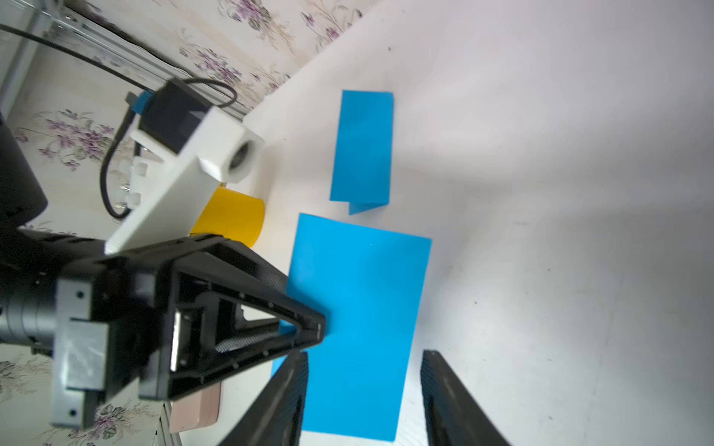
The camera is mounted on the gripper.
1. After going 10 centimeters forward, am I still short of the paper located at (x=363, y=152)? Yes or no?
yes
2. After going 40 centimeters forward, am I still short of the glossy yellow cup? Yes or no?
no
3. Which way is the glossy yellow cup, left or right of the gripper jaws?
left
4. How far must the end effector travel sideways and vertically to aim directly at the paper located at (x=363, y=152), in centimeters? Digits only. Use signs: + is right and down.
(0.2, -3.1)
